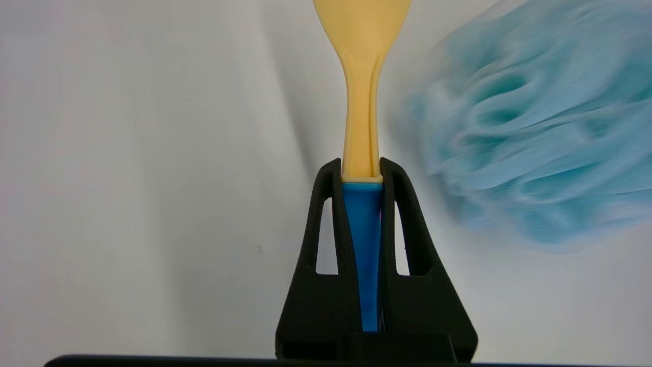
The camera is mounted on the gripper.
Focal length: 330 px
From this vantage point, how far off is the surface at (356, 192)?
12.6 centimeters
